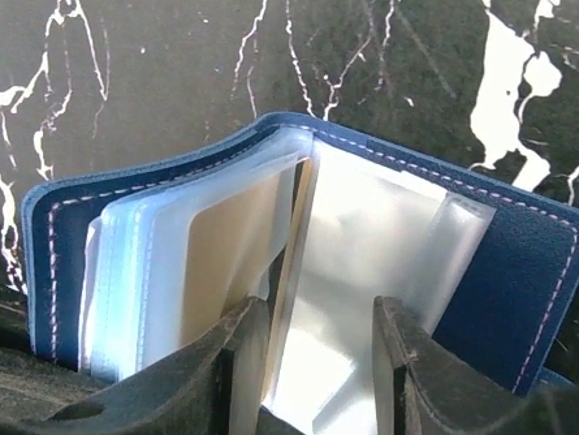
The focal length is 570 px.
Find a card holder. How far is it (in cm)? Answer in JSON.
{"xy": [396, 224], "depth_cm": 13.9}
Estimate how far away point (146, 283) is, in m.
0.102
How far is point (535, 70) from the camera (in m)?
0.119
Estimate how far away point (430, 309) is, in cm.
14.2
